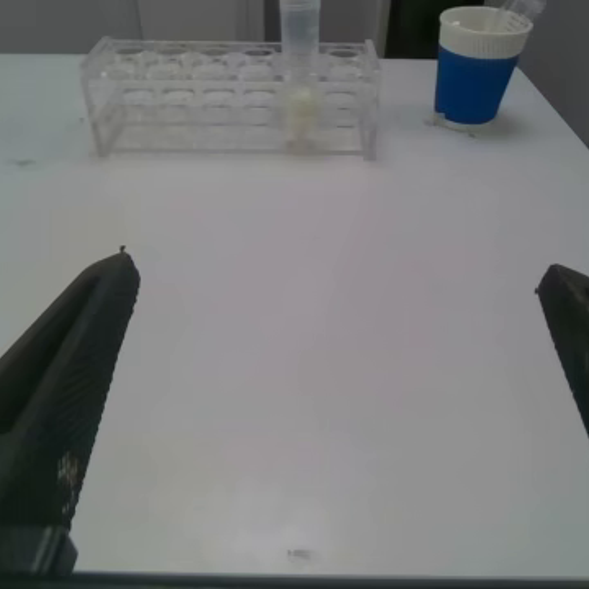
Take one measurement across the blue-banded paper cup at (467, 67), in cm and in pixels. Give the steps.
Physical size ≈ 6.2 cm
Edge pixels: (439, 66), (512, 71)
Size in the image = √((512 − 439)² + (71 − 66)²) = 73 px
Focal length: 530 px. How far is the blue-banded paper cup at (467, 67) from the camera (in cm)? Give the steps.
Distance = focal length × physical size / size in the image = 530 × 6.2 / 73 = 45.0 cm
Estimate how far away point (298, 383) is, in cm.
27.8
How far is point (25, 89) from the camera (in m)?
0.551
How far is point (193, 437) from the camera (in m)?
0.253
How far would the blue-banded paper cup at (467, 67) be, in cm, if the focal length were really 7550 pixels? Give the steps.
Distance = focal length × physical size / size in the image = 7550 × 6.2 / 73 = 641.2 cm
